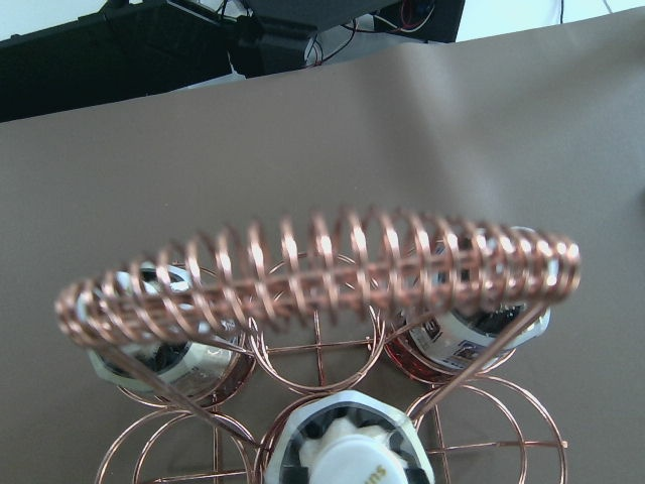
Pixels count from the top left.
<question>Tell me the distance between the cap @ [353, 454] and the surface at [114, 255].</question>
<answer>33.0 centimeters</answer>
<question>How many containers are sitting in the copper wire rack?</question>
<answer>There are three containers in the rack.</answer>
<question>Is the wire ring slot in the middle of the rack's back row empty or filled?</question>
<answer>The middle slot in the back row is empty.</answer>
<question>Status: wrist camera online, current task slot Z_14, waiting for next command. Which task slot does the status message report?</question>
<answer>Z_14</answer>
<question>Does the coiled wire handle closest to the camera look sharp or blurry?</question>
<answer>Somewhat blurry</answer>
